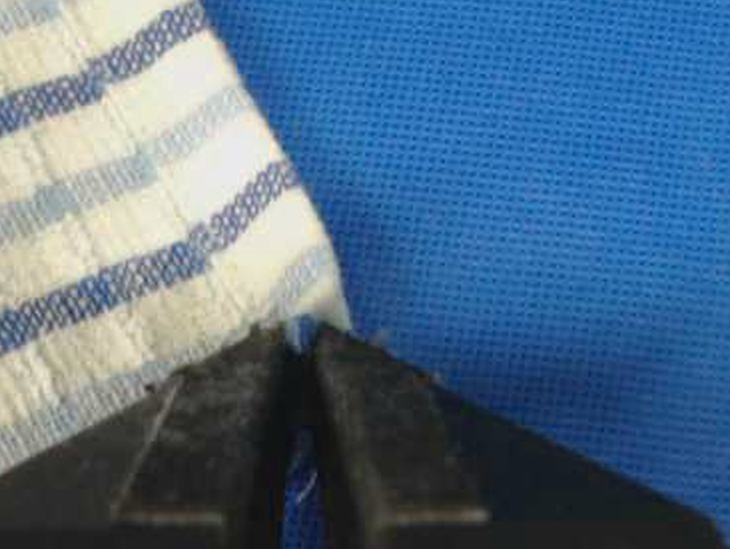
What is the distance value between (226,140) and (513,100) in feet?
0.126

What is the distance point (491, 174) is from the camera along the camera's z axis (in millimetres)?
172

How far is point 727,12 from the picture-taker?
7.04 inches

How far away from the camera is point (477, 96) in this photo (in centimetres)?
17.4

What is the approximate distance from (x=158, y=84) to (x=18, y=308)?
1.39 inches

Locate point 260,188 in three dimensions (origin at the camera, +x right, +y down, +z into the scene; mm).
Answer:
(-14, -11, 171)

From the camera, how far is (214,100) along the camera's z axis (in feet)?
0.568

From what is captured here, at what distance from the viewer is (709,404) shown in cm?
16.7

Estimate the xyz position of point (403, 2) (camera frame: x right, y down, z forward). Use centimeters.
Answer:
(0.5, -3.7, 17.6)

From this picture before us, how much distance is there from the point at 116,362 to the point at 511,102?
0.205ft

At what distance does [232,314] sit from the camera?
169 mm

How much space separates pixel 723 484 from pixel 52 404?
86 millimetres

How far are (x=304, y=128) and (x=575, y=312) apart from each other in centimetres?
4.3

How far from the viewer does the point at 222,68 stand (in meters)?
0.174

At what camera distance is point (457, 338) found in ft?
0.553

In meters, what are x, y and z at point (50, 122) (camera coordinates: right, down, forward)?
(-0.042, -0.020, 0.171)

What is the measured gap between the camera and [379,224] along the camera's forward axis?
0.169 m

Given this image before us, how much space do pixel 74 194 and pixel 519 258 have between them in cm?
5.9
